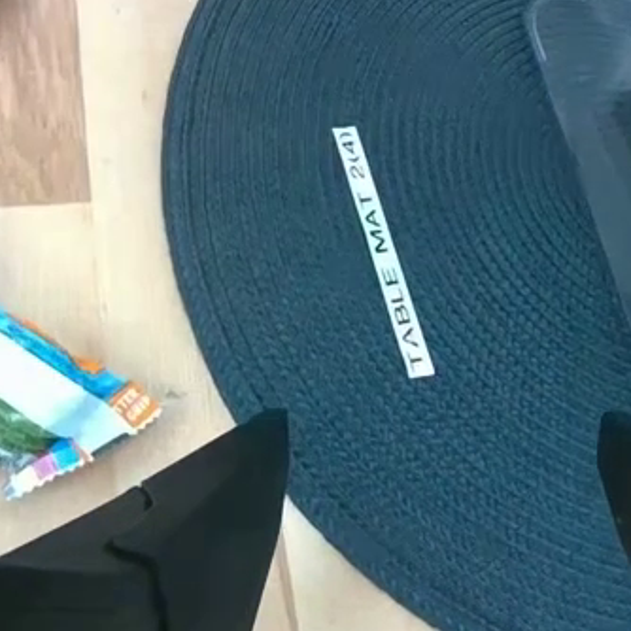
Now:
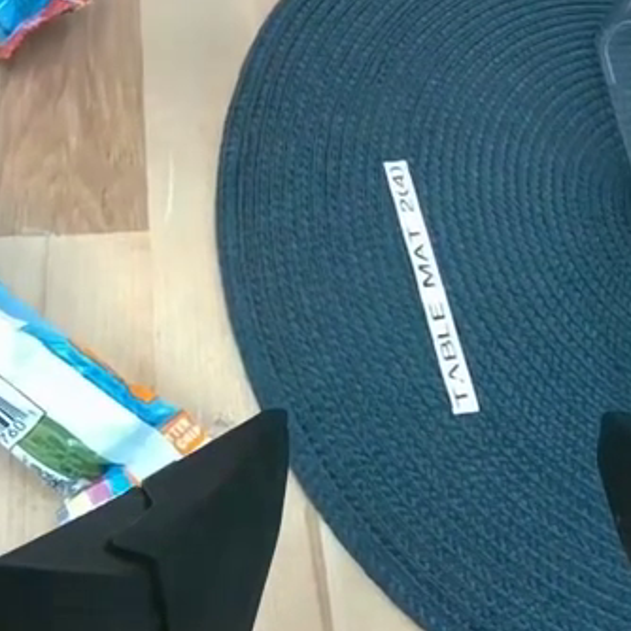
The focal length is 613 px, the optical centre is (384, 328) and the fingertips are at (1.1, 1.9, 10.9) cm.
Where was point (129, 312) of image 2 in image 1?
[72, 284]
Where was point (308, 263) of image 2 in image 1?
[257, 231]
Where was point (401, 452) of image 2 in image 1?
[357, 418]
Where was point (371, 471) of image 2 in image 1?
[327, 437]
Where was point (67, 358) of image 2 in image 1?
[7, 331]
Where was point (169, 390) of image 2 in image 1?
[116, 361]
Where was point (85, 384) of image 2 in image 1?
[28, 357]
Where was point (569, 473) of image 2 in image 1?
[526, 433]
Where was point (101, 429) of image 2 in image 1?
[45, 403]
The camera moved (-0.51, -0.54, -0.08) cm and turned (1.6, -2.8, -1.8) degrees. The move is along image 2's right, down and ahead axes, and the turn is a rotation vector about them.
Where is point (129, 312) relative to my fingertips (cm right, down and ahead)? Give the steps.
Same point in image 1: (72, 284)
Lens distortion: small
With the camera's turn undone = (72, 284) rotated by (-1.6, 2.8, 1.8) degrees = (111, 293)
Parallax in y = 293 − 312 = -19 px
Pixels from centre = 293 − 328 = -35 px
Depth = (focal length × move down − pixels from centre × move ahead) / parallax = (613 × (-0.54) − (-35) × (-0.08)) / (-19) = (-331.02 − 2.8) / (-19) = -333.82 / (-19) = 17.6 cm
Right of the camera = (x − centre x) × depth / focal length = (129 − 384) × 17.6 / 613 = -7.3 cm
Down from the camera = (y − centre y) × depth / focal length = (312 − 328) × 17.6 / 613 = -0.5 cm
From the fingertips = (right, down, depth) − fingertips = (-7.3, -0.5, 17.6) − (1.1, 1.9, 10.9) = (-8.4, -2.4, 6.7) cm
Between the fingers? no
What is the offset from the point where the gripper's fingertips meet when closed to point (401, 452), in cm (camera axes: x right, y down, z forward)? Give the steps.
Same point in image 1: (357, 418)
Lens distortion: small
With the camera's turn undone = (357, 418) rotated by (-1.6, 2.8, 1.8) degrees = (384, 435)
Parallax in x = 384 − 401 = -17 px
Pixels from centre = 384 − 384 = 0 px
Depth = (focal length × move right − pixels from centre × move ahead) / parallax = (613 × (-0.51) − 0 × (-0.08)) / (-17) = (-312.63 − 0) / (-17) = -312.63 / (-17) = 18.4 cm
Right of the camera = (x − centre x) × depth / focal length = (401 − 384) × 18.4 / 613 = 0.5 cm
Down from the camera = (y − centre y) × depth / focal length = (452 − 328) × 18.4 / 613 = 3.7 cm
From the fingertips = (right, down, depth) − fingertips = (0.5, 3.7, 18.4) − (1.1, 1.9, 10.9) = (-0.6, 1.8, 7.5) cm
Between the fingers? no
